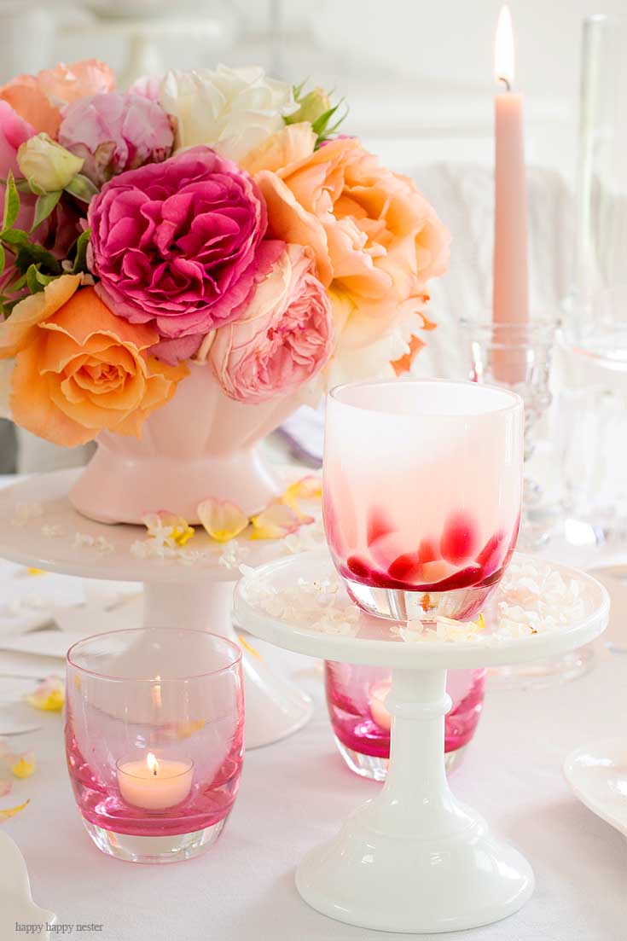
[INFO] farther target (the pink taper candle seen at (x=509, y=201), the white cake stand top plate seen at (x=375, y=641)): The pink taper candle.
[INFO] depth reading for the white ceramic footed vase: 38.1 inches.
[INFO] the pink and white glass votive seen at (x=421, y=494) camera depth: 29.1 inches.
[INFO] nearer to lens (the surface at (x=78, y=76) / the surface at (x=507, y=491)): The surface at (x=507, y=491).
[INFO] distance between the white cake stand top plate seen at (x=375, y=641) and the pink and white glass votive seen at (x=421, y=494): 2.5 inches.
